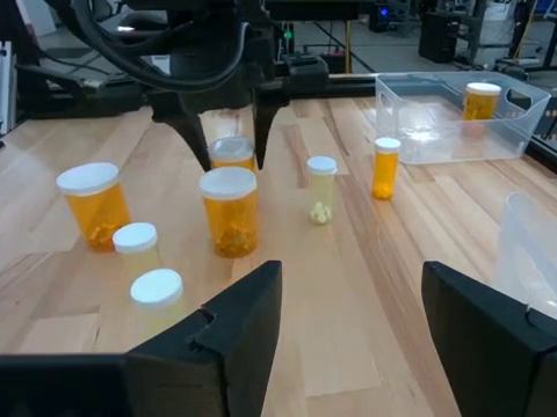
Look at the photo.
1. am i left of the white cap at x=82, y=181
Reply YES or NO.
NO
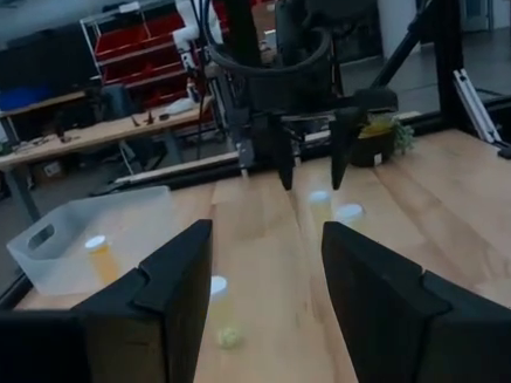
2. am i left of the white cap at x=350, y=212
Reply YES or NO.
YES
